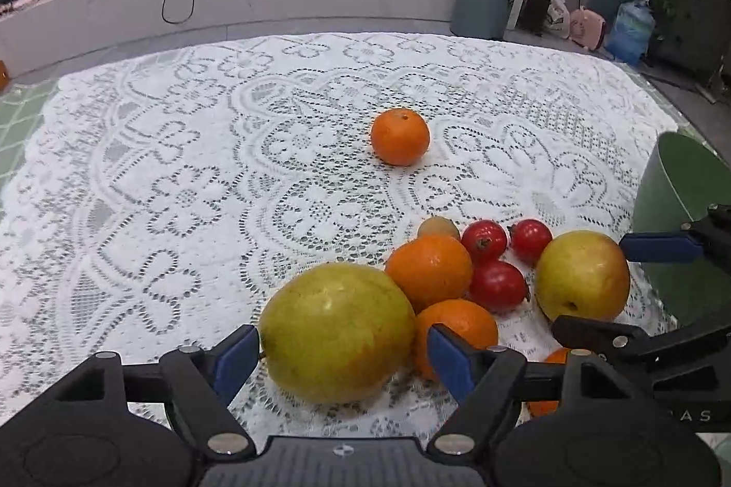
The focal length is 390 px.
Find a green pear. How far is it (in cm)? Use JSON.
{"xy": [339, 329], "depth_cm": 14.8}
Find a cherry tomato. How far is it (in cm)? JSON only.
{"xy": [531, 236], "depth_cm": 23.0}
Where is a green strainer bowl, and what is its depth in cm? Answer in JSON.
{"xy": [664, 194], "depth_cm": 18.8}
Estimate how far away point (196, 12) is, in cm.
127.3
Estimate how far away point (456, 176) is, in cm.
29.0
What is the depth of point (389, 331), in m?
0.154
